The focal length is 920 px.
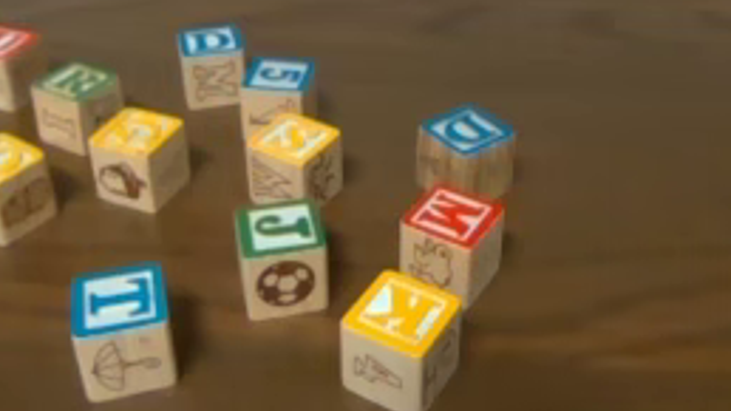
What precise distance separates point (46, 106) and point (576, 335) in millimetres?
255

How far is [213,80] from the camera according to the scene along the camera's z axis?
44.9 centimetres

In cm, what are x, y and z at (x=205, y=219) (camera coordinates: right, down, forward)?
(-6.7, 0.5, 39.0)

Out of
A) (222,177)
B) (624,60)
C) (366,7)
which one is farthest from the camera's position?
(366,7)

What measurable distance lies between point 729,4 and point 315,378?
1.234 ft

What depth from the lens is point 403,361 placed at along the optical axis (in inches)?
11.53

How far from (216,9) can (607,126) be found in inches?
9.74

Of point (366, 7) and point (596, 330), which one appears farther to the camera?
point (366, 7)

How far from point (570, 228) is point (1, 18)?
0.364 meters

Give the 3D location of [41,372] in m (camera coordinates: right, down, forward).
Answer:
(-0.111, 0.057, 0.324)

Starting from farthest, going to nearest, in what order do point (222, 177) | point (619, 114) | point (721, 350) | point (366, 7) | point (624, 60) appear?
1. point (366, 7)
2. point (624, 60)
3. point (619, 114)
4. point (222, 177)
5. point (721, 350)

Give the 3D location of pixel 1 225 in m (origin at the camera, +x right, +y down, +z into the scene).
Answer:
(-0.144, 0.007, 0.369)

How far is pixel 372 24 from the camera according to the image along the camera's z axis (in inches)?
20.92

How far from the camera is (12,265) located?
368 millimetres

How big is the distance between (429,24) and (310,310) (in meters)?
0.242

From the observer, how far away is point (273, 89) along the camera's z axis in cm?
41.3

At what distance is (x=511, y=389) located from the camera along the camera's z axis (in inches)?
12.41

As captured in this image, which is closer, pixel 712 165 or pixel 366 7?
pixel 712 165

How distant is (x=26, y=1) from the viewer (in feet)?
1.841

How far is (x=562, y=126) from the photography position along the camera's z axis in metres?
0.443

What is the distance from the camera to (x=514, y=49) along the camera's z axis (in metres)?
0.507

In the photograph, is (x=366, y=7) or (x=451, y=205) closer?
(x=451, y=205)

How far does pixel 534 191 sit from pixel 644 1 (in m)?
0.214
